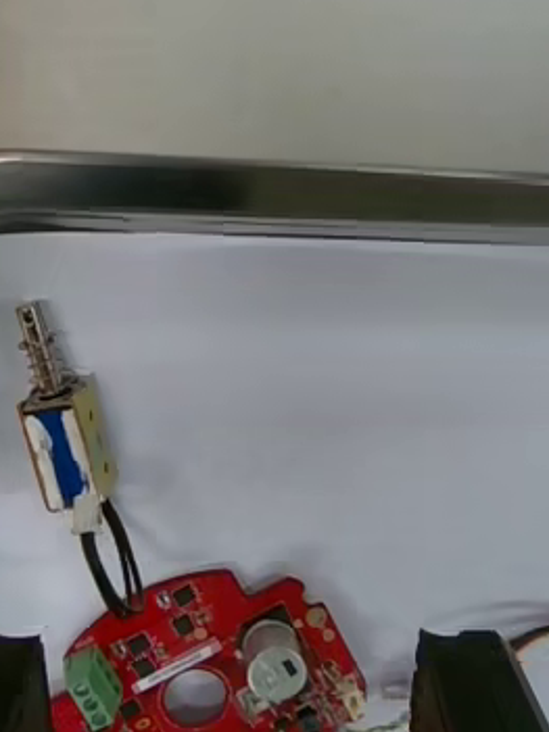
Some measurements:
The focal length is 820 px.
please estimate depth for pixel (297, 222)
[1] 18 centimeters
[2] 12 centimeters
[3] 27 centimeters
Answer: [1] 18 centimeters
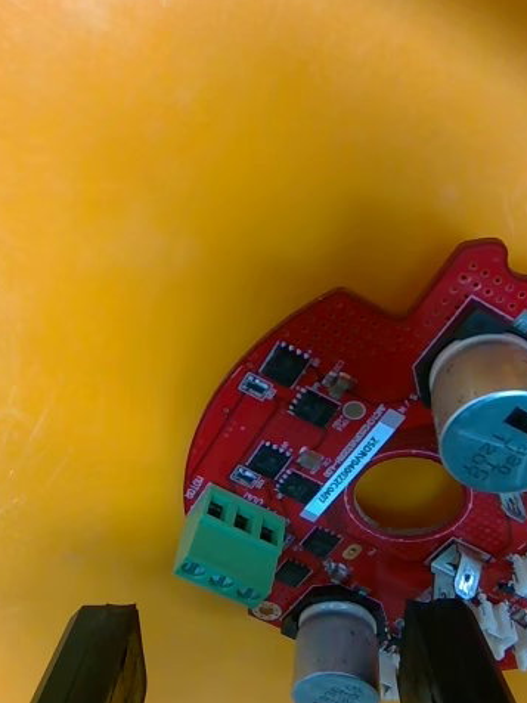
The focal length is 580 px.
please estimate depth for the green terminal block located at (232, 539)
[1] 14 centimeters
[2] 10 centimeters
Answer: [2] 10 centimeters
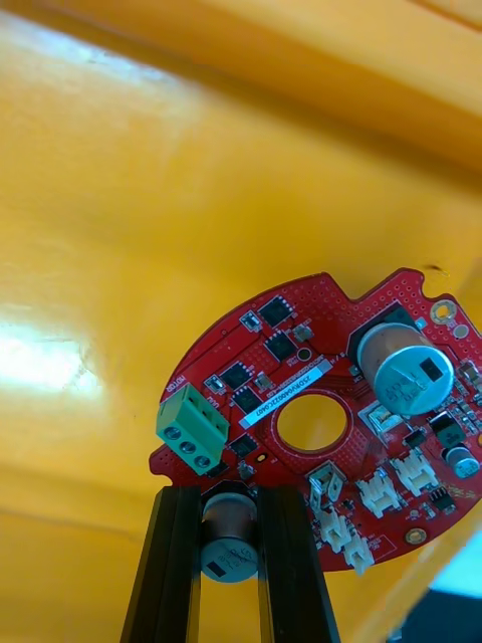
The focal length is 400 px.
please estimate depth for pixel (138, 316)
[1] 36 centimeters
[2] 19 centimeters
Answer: [2] 19 centimeters
